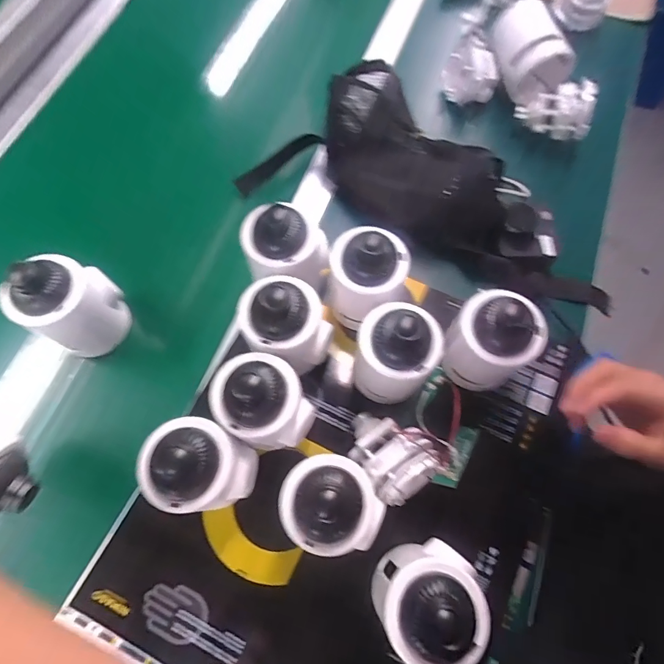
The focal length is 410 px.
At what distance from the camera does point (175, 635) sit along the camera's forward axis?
36.7cm

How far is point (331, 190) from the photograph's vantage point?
55.1cm

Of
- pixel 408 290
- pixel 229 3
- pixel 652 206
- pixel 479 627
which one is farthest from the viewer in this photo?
pixel 652 206

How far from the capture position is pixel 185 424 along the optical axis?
0.341 metres

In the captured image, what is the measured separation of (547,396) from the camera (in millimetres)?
436

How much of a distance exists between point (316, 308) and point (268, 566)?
0.251 meters

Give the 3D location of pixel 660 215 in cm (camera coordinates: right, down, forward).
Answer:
(121.1, -42.6, 152.6)

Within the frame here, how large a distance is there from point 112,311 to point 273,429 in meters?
0.234

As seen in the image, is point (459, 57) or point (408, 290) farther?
point (459, 57)

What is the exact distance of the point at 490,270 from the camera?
49.0cm

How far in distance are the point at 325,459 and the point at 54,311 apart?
284 millimetres

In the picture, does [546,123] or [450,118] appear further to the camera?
[450,118]

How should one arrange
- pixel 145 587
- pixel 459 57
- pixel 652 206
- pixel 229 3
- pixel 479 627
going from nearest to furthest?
pixel 479 627 < pixel 145 587 < pixel 459 57 < pixel 229 3 < pixel 652 206

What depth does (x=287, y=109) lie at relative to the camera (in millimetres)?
1034

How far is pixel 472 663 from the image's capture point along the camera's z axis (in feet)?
0.914

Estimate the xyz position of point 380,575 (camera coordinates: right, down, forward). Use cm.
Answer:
(4.4, 22.2, 36.8)

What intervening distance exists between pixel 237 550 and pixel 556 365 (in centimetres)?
38.3

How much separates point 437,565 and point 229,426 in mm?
197

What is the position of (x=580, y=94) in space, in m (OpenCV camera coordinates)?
(0.292, -0.278, 0.493)

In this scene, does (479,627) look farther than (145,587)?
No

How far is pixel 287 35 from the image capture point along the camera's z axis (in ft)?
2.747

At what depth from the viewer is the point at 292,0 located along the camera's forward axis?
2.477ft

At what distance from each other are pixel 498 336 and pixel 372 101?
0.332 meters
